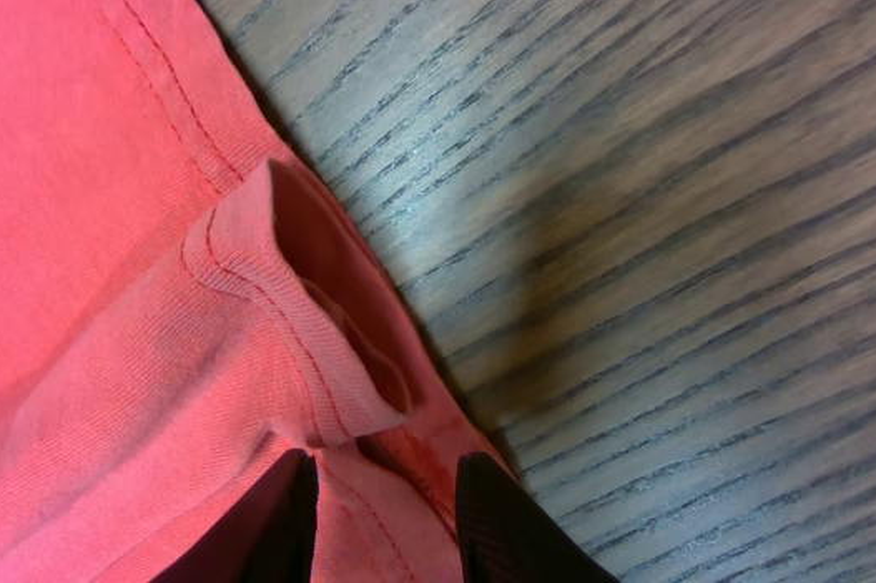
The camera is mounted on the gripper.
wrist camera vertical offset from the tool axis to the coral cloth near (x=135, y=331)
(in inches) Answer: 0.8 inches up
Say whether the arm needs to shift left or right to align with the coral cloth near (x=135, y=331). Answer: left
